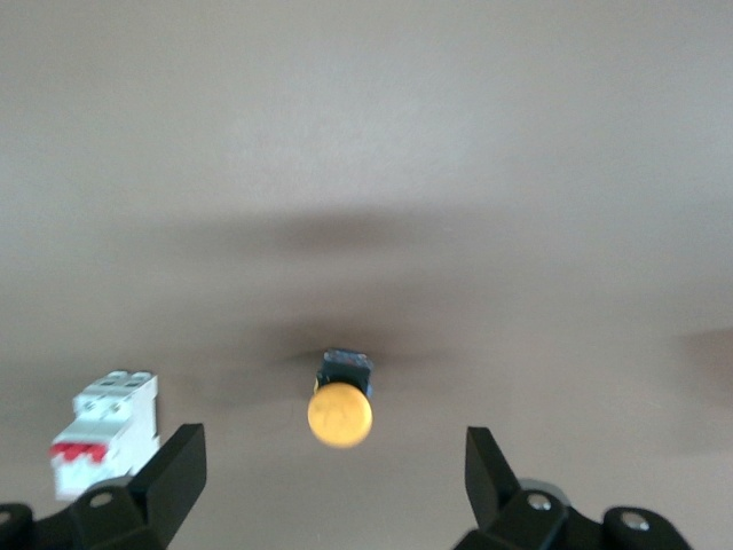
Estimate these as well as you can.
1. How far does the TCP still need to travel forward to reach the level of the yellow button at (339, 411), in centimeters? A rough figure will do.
10 cm forward.
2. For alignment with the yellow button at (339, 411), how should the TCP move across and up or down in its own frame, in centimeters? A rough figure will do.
1 cm left, 3 cm down.
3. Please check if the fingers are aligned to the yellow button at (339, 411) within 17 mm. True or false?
False.
